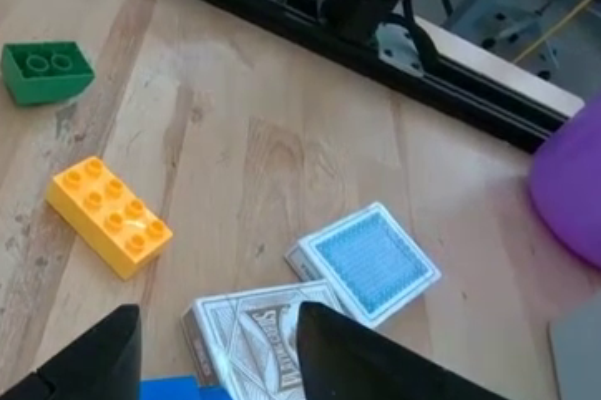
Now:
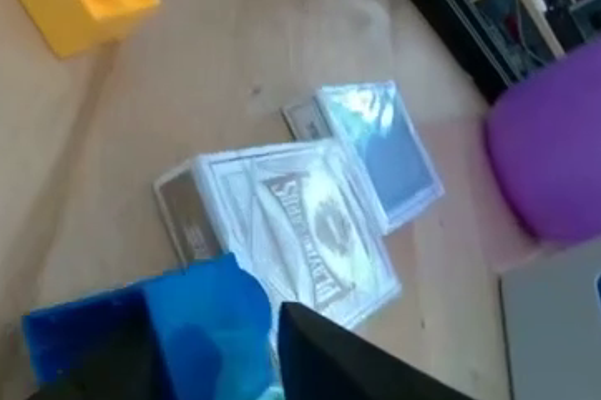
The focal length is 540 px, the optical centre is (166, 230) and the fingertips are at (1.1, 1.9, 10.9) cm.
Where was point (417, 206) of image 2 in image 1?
[407, 297]
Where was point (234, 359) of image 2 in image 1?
out of view
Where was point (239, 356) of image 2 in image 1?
out of view
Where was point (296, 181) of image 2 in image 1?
[275, 310]
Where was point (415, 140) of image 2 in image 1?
[408, 243]
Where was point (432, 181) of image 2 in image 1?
[427, 271]
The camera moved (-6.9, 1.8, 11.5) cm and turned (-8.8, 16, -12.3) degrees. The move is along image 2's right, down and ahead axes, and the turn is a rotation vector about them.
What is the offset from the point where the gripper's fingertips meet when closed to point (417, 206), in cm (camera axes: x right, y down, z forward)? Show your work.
In image 1: (407, 297)
Lens distortion: small
Without the rotation = (407, 297) rotated by (8.8, -16, 12.3) degrees = (232, 242)
Parallax in x = 232 - 417 = -185 px
Pixels from centre = 232 - 166 = 66 px
Depth = (focal length * move right - pixels from centre * move ahead) / parallax = (540 * (-6.9) - 66 * 11.5) / (-185) = (-3726 - 759) / (-185) = -4485 / (-185) = 24.2 cm
Right of the camera = (x - centre x) * depth / focal length = (417 - 166) * 24.2 / 540 = 11.2 cm
Down from the camera = (y - centre y) * depth / focal length = (206 - 230) * 24.2 / 540 = -1.1 cm
From the fingertips = (right, down, depth) - fingertips = (11.2, -1.1, 24.2) - (1.1, 1.9, 10.9) = (10.1, -3.0, 13.3) cm
Between the fingers? no
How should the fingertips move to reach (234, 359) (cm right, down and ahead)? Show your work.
In image 1: out of view, so can't triangulate
Depth by eye ≈ 10.0 cm
Right of the camera = (x - centre x) * depth / focal length = (234 - 166) * 10.0 / 540 = 1.3 cm
Down from the camera = (y - centre y) * depth / focal length = (359 - 230) * 10.0 / 540 = 2.4 cm
From the fingertips = (right, down, depth) - fingertips = (1.3, 2.4, 10.0) - (1.1, 1.9, 10.9) = (0.2, 0.5, -0.9) cm
Between the fingers? yes
